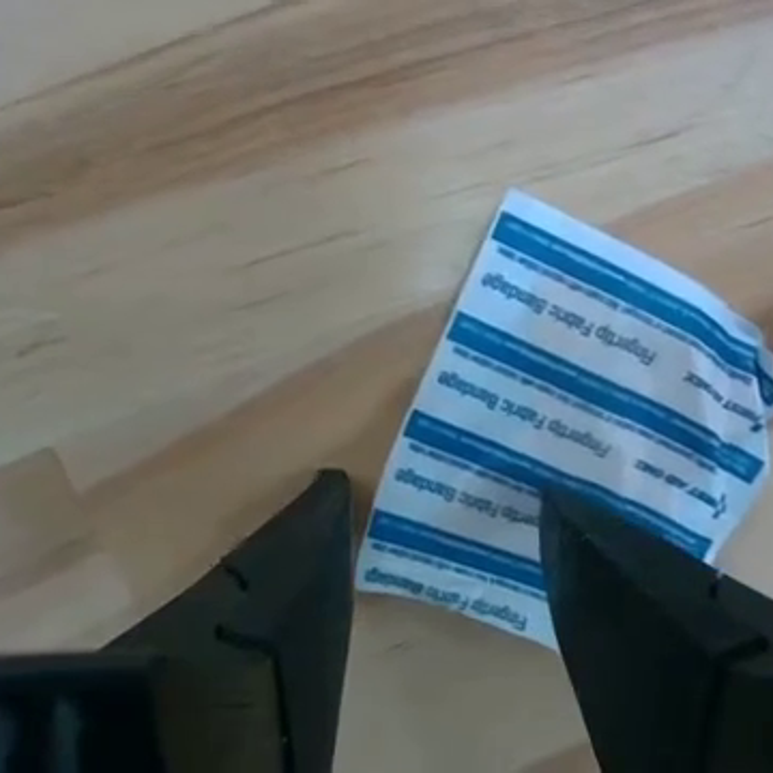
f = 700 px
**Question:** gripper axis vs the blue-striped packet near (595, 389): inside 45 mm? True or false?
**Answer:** True

